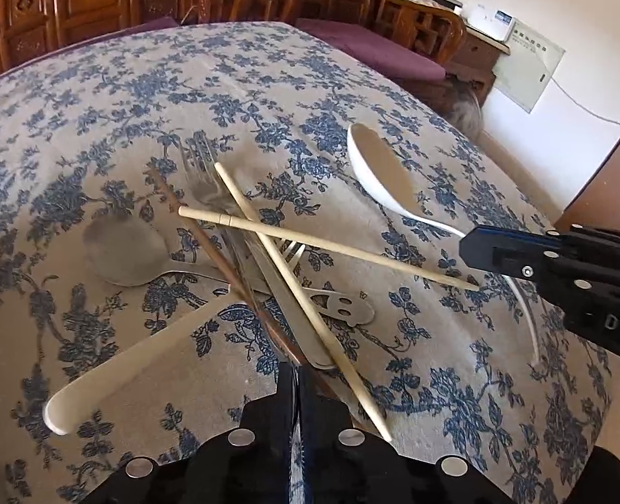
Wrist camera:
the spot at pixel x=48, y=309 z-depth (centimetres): 13.4
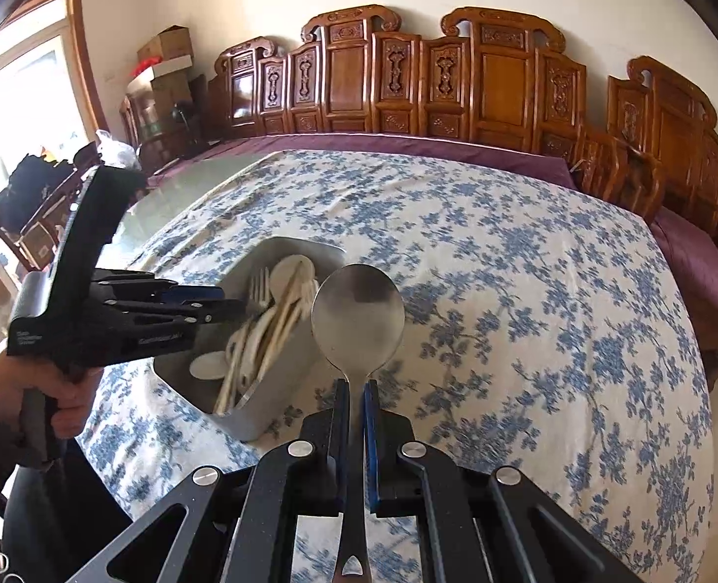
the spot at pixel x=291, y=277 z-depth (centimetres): 33.9
